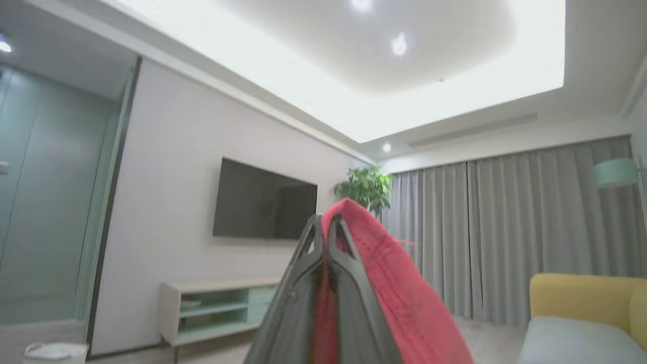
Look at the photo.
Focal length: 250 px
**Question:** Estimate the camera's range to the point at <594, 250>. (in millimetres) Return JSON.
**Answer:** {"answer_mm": 2228}

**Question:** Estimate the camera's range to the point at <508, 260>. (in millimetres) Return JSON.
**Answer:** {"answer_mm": 2887}

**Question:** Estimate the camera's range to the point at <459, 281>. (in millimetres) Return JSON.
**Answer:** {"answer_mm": 3210}

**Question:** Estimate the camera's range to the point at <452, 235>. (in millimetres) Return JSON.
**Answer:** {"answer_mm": 3437}

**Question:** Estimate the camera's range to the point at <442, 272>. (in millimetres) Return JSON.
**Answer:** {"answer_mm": 3295}

